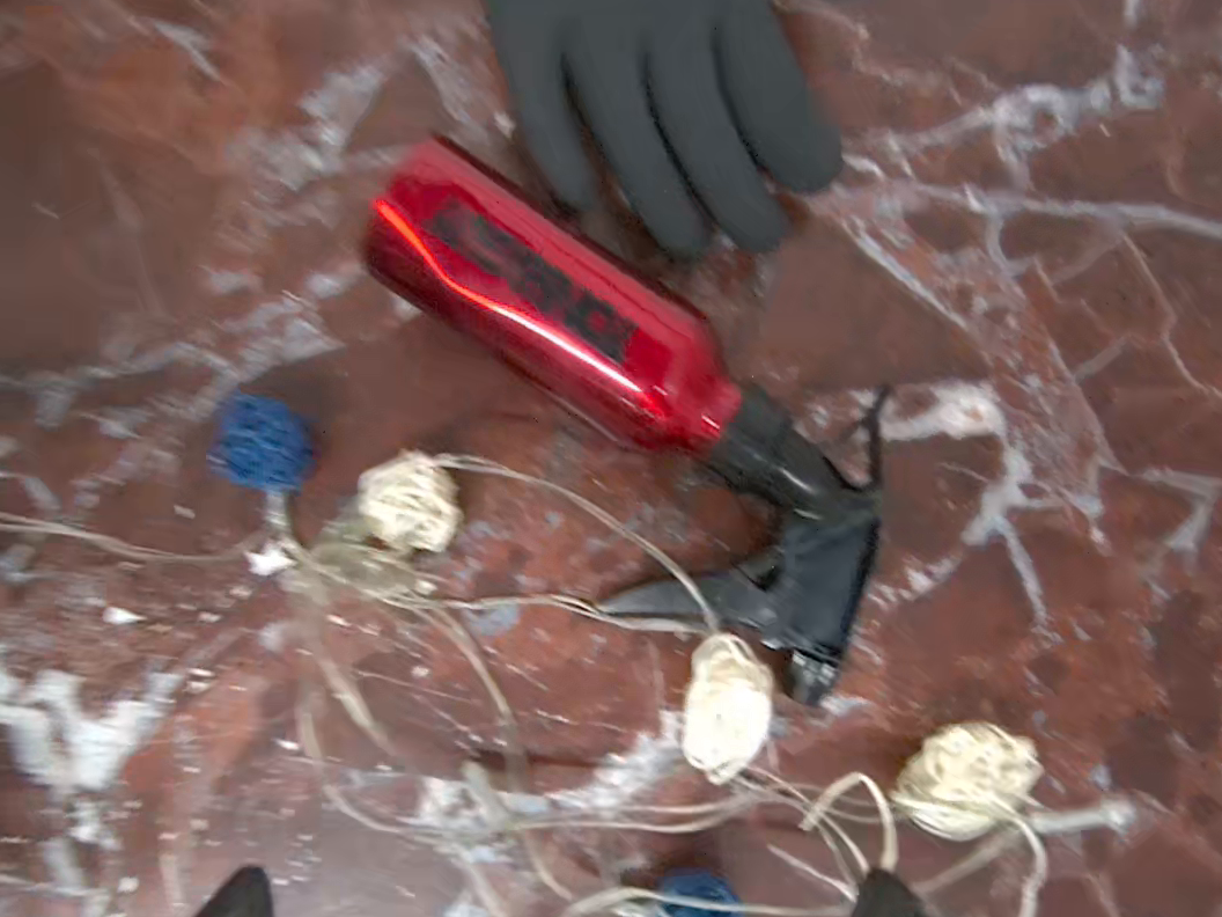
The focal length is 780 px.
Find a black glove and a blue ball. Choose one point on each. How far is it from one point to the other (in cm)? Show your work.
Black glove: pixel (631, 13), depth: about 26.0 cm
Blue ball: pixel (260, 453), depth: about 23.9 cm
Gap across the image: about 17.9 cm
Depth gap = 26.0 - 23.9 = 2.1 cm
Distance = sqrt(gap across the image^2 + depth gap^2) = sqrt(17.9^2 + 2.1^2) = 18.0 cm
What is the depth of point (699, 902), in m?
0.23
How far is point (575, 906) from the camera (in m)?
0.24
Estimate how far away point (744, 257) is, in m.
0.28
